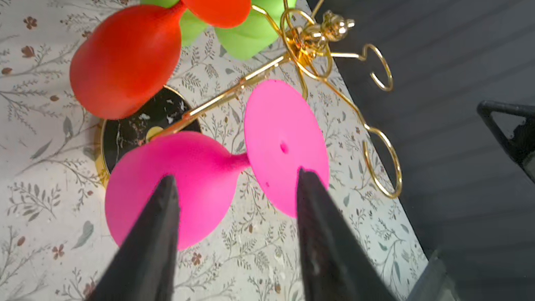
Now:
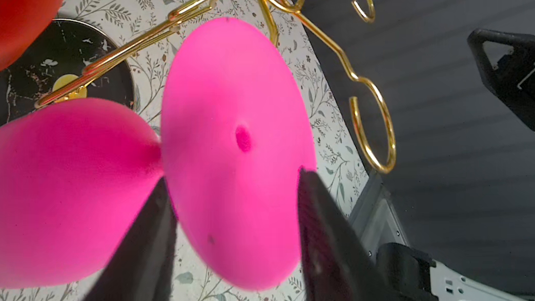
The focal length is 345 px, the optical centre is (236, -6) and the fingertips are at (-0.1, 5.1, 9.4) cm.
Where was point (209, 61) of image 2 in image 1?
[265, 105]
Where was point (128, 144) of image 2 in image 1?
[216, 158]
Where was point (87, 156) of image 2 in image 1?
[194, 162]
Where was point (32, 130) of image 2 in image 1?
[159, 146]
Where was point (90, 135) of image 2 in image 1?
[195, 151]
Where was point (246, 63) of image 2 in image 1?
[286, 107]
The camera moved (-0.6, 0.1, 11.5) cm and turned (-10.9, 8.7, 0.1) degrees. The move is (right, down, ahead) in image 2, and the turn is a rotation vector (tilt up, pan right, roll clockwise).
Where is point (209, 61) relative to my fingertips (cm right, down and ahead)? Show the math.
Same point in image 1: (265, 105)
Lens distortion: small, but non-square pixels can throw off triangulation
Estimated depth ≈ 11.0 cm
Right of the camera = (x - centre x) * depth / focal length = (209 - 236) * 11.0 / 345 = -0.9 cm
Down from the camera = (y - centre y) * depth / focal length = (61 - (-6)) * 11.0 / 345 = 2.1 cm
Offset = (right, down, depth) - fingertips = (-0.9, 2.1, 11.0) - (-0.1, 5.1, 9.4) = (-0.8, -3.0, 1.6) cm
Between the fingers? no
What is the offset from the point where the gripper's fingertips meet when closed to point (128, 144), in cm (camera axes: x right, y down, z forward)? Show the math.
Same point in image 1: (216, 158)
Lens distortion: small, but non-square pixels can throw off triangulation
Estimated depth ≈ 15.0 cm
Right of the camera ≈ -4.7 cm
Down from the camera ≈ 6.1 cm
Offset = (right, down, depth) - fingertips = (-4.7, 6.1, 15.0) - (-0.1, 5.1, 9.4) = (-4.6, 1.0, 5.6) cm
Between the fingers? no
